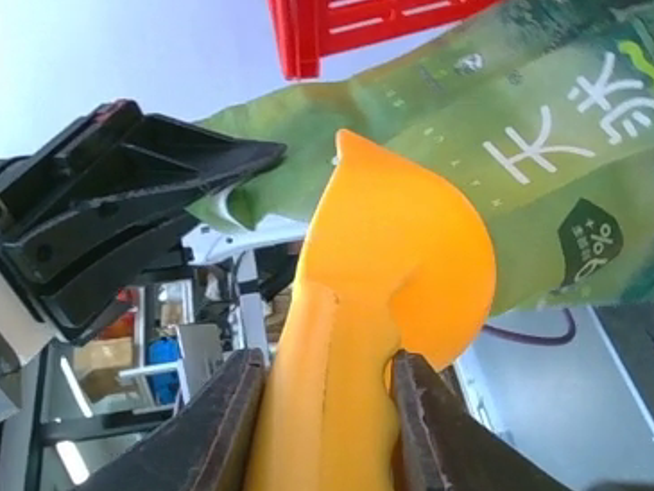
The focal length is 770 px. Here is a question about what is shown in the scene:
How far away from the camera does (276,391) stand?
11.7 cm

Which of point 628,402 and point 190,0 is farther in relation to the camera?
point 190,0

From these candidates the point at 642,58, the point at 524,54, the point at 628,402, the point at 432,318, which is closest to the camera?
the point at 432,318

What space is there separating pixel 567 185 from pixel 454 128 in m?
0.049

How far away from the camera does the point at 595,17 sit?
1.021 feet

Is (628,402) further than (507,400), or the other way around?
(507,400)

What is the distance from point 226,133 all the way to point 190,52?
53.4 centimetres

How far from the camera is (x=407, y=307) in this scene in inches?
6.34

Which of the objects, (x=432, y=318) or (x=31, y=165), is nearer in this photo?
(x=432, y=318)

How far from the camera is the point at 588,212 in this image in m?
0.259

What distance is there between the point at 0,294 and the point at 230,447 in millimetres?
270

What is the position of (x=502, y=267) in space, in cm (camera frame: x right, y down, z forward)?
(5.9, 0.8, 26.0)

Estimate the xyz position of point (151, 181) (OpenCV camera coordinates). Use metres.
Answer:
(-0.082, -0.030, 0.362)

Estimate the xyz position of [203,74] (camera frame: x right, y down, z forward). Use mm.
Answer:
(-145, -201, 908)

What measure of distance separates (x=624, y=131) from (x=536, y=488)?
210 millimetres

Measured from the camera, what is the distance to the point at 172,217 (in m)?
0.351

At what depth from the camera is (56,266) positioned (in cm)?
33.1

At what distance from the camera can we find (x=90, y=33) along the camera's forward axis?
85.1cm

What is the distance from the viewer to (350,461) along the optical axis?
0.104 m

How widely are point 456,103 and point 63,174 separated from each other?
0.182 meters

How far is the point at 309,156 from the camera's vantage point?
1.144ft

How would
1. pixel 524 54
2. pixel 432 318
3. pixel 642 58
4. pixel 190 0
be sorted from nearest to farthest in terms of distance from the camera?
pixel 432 318 → pixel 642 58 → pixel 524 54 → pixel 190 0

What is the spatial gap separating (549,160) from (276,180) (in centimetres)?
12.8
